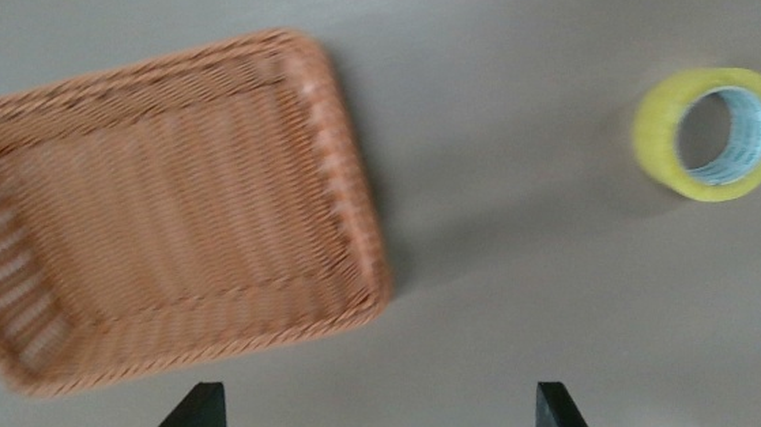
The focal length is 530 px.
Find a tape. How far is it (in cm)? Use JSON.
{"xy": [754, 148], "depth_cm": 43.6}
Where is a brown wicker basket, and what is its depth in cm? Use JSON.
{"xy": [176, 215], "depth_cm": 46.9}
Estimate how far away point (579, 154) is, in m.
0.472
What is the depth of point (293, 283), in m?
0.482
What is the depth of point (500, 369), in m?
0.520
